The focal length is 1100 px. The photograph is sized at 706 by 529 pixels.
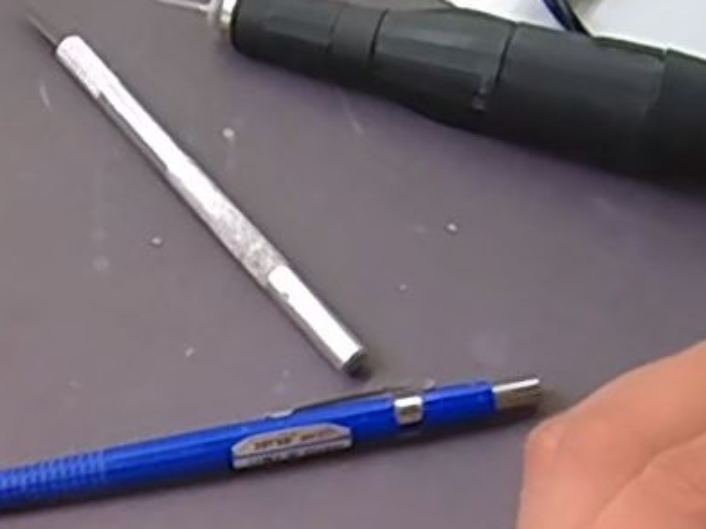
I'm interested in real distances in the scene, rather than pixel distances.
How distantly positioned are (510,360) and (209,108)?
0.101 metres

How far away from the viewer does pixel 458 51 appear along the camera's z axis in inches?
10.44

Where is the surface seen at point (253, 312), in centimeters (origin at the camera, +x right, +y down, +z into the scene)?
(-2.3, 1.1, 25.3)

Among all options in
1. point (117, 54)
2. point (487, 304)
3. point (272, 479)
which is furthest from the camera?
point (117, 54)

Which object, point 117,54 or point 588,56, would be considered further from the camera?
point 117,54

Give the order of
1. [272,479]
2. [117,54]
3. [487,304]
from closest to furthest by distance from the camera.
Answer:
[272,479] → [487,304] → [117,54]

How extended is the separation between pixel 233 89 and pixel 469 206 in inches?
2.69

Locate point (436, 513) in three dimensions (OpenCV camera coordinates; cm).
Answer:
(1.8, 5.3, 22.9)

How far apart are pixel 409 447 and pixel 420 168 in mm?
76

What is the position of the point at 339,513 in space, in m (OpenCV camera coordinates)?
(-0.003, 0.052, 0.229)

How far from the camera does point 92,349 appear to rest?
0.248m

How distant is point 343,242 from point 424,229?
20mm

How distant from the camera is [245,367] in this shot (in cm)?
24.6

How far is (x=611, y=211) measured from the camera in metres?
0.274

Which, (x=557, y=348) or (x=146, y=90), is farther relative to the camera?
(x=146, y=90)

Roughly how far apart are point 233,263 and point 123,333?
3.0 centimetres

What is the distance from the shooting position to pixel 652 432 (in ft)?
0.519

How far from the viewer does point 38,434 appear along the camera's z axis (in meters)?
0.236

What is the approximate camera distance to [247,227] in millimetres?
256

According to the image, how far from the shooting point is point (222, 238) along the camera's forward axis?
0.258 metres

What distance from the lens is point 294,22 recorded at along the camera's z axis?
0.276 m

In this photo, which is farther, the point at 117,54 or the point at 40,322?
the point at 117,54

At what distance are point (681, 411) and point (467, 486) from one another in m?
0.081
